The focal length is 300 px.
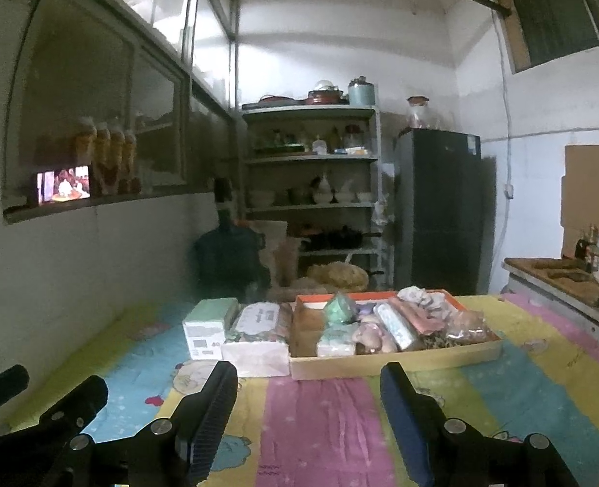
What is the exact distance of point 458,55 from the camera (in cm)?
213.1

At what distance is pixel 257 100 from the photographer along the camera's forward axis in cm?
235.7

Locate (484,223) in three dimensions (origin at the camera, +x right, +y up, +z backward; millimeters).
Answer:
(1450, 206, -2045)

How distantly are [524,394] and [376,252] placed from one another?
2008mm

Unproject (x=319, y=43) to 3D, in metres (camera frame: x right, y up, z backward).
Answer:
(0.150, 1.820, -2.260)

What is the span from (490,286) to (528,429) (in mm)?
2266

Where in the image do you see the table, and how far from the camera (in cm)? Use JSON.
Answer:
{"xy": [331, 466], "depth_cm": 20.9}

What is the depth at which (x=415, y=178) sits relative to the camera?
1907 millimetres

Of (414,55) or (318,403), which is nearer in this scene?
(318,403)

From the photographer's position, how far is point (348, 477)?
0.196 meters

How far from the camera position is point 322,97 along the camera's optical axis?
204.8 cm

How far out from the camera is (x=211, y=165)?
1866mm

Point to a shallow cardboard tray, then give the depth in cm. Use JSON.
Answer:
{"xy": [431, 357], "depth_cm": 33.6}

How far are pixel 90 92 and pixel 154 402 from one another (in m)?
0.752

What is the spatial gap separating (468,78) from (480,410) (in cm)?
278.5

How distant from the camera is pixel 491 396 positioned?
0.266 metres

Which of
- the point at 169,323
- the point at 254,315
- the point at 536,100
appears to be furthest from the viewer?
the point at 536,100

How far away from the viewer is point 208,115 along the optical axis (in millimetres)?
1814

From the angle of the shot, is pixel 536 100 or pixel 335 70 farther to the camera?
pixel 335 70
